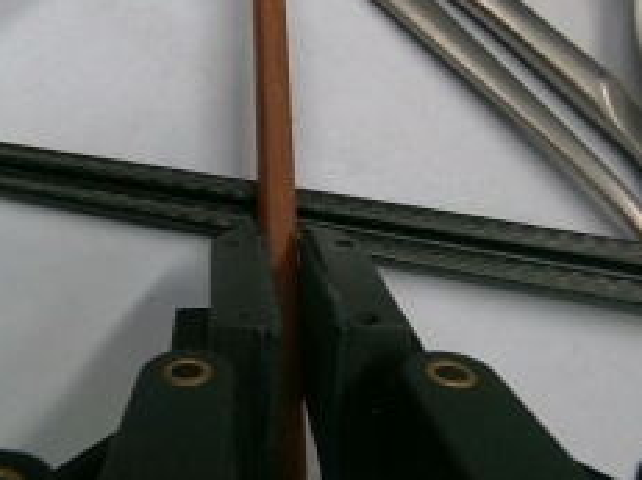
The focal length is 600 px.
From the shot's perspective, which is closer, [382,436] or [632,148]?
[382,436]

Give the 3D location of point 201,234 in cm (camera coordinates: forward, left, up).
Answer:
(11.7, 2.4, 0.1)

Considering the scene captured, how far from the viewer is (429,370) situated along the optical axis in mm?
70

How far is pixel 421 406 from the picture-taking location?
65 mm

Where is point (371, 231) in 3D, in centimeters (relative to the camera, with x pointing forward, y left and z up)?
(12.4, -0.9, 0.2)

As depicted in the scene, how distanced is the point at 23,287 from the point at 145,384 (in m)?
0.055

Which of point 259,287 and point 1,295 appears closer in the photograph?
point 259,287

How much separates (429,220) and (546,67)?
0.058 metres

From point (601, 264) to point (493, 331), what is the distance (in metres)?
0.027

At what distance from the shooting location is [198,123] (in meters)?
0.129

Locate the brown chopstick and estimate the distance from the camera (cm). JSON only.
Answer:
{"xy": [273, 84], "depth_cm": 12.4}

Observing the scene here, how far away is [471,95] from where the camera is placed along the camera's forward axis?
15.1 cm

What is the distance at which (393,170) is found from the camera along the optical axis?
0.445ft

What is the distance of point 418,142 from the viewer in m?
0.141

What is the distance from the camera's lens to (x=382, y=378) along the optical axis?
0.245ft

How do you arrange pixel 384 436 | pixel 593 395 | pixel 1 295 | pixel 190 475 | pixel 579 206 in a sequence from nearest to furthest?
pixel 190 475 < pixel 384 436 < pixel 1 295 < pixel 593 395 < pixel 579 206

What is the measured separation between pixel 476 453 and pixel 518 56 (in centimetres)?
12.7

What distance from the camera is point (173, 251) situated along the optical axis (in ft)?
0.376
